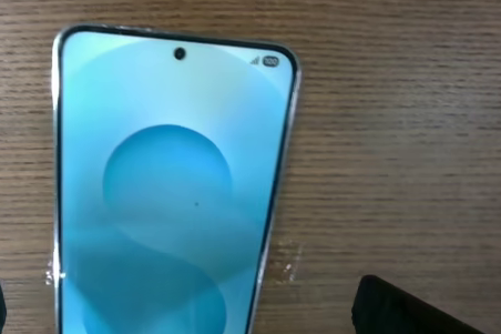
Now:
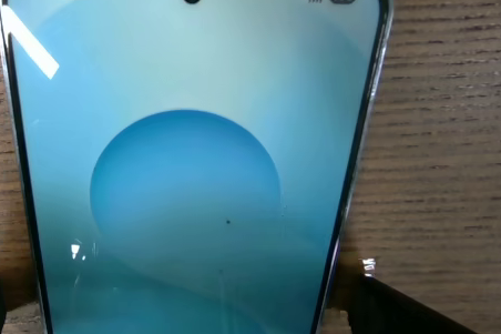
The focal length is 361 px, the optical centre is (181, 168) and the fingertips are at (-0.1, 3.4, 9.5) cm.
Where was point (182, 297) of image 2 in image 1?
[160, 262]
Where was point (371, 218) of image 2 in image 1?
[296, 209]
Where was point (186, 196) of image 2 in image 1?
[169, 185]
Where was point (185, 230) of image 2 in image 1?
[166, 210]
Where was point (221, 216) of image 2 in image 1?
[191, 200]
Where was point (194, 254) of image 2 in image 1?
[171, 228]
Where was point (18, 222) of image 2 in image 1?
[44, 201]
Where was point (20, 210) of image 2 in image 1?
[47, 191]
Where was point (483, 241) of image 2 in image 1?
[374, 230]
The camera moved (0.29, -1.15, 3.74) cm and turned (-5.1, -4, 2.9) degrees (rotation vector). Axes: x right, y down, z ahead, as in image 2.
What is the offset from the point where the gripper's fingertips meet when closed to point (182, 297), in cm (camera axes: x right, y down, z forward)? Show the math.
Match in image 1: (160, 262)
Lens distortion: small
With the camera's turn undone = (160, 262) rotated by (5.1, 4, -2.9) degrees = (189, 229)
Shift in y = 229 − 297 = -68 px
Pixels from centre = 229 − 168 = 61 px
Depth = (focal length × move down − pixels from centre × move ahead) / shift = (361 × (-1.15) − 61 × 3.74) / (-68) = (-415.15 − 228.14) / (-68) = -643.29 / (-68) = 9.5 cm
Right of the camera = (x − centre x) × depth / focal length = (182 − 181) × 9.5 / 361 = 0.0 cm
Down from the camera = (y − centre y) × depth / focal length = (297 − 168) × 9.5 / 361 = 3.4 cm
Offset = (right, down, depth) − fingertips = (0.0, 3.4, 9.5) − (-0.1, 3.4, 9.5) = (0.1, 0.0, 0.0) cm
Between the fingers? yes
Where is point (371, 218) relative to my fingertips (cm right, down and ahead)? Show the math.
Match in image 1: (296, 209)
Lens distortion: small
With the camera's turn undone = (296, 209) rotated by (5.1, 4, -2.9) degrees = (325, 171)
Shift in y = 171 − 218 = -47 px
Pixels from centre = 171 − 168 = 3 px
Depth = (focal length × move down − pixels from centre × move ahead) / shift = (361 × (-1.15) − 3 × 3.74) / (-47) = (-415.15 − 11.22) / (-47) = -426.37 / (-47) = 9.1 cm
Right of the camera = (x − centre x) × depth / focal length = (371 − 181) × 9.1 / 361 = 4.8 cm
Down from the camera = (y − centre y) × depth / focal length = (218 − 168) × 9.1 / 361 = 1.3 cm
Offset = (right, down, depth) − fingertips = (4.8, 1.3, 9.1) − (-0.1, 3.4, 9.5) = (4.9, -2.1, -0.4) cm
Between the fingers? no
